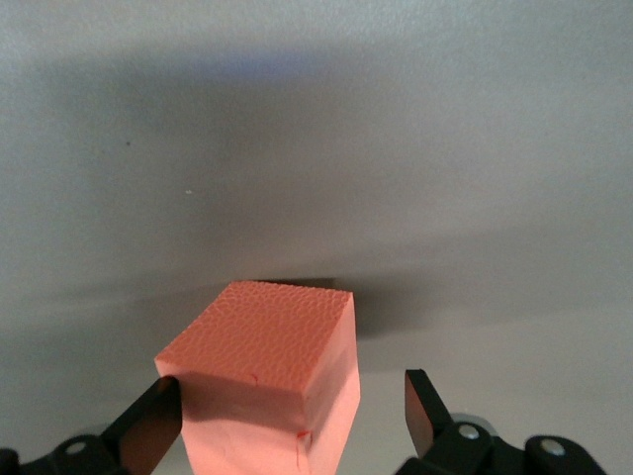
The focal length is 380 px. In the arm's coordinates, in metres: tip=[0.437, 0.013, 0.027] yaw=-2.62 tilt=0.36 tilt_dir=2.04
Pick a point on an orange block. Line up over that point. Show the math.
Orange block: at (266, 332)
Where the gripper would land: (293, 378)
Offset right in the image ≈ -0.009 m
Offset up in the image ≈ 0.026 m
Image right, in the arm's axes = (cos(yaw), sin(yaw)) = (cos(-2.62), sin(-2.62)) = (-0.867, -0.498)
Image up, in the arm's axes = (-sin(yaw), cos(yaw)) = (0.498, -0.867)
Move = offset right * image right + offset up * image up = -0.009 * (-0.867, -0.498) + 0.026 * (0.498, -0.867) = (0.021, -0.018) m
New position = tip + move = (0.437, 0.013) + (0.021, -0.018) = (0.458, -0.005) m
Length of the move = sqrt(0.021^2 + (-0.018)^2) = 0.028 m
Lined up to begin with (within 0.02 m)? 0.028 >= 0.02, so no
